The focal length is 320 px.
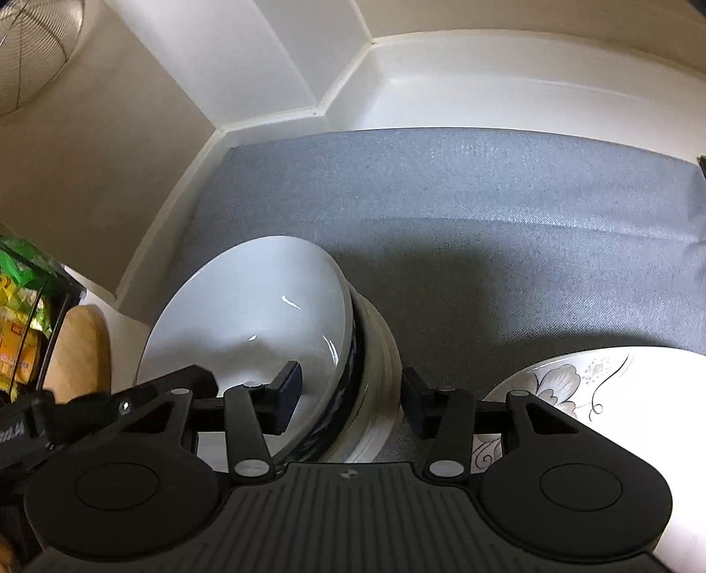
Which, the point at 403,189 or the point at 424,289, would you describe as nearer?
the point at 424,289

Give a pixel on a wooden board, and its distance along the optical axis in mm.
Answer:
(84, 353), 382 mm

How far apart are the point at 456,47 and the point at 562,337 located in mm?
333

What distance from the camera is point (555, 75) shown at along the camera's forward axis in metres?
0.257

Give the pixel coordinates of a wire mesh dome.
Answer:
(31,57)

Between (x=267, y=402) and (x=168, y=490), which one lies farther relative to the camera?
(x=267, y=402)

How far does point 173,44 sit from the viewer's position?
21.4cm

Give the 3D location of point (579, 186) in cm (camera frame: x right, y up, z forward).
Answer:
(16.5, 7.9, 18.8)

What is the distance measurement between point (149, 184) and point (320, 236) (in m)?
0.185

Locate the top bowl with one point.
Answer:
(256, 318)

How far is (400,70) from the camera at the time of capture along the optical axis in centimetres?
34.4

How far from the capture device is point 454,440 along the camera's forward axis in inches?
2.69

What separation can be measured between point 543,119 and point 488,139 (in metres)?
0.086

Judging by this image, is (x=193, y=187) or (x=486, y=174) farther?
(x=193, y=187)

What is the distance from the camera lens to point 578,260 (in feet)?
0.567

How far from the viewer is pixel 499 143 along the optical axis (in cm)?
22.7

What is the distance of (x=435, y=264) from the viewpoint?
0.689 feet

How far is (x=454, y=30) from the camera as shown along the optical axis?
0.285 metres

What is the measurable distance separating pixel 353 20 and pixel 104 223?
0.335 m

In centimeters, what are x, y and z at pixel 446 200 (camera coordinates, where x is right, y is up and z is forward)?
(6.9, 6.9, 22.5)
